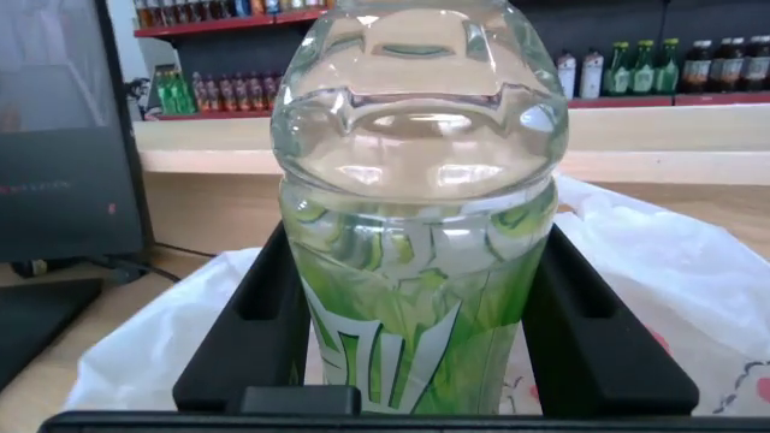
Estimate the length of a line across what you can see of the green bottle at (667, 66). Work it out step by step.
Physical size ≈ 20.4 cm
Opposite edges: (664, 94), (671, 39)
Size in the image = √((671 - 664)² + (94 - 39)²) = 55 px
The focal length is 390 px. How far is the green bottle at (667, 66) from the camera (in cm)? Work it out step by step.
Distance = focal length · physical size / size in the image = 390 · 20.4 / 55 = 144.7 cm
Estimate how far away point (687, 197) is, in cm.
33.4
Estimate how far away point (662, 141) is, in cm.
25.5
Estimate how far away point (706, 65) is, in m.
1.425
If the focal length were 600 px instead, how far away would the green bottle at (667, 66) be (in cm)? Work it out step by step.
Distance = focal length · physical size / size in the image = 600 · 20.4 / 55 = 222.5 cm
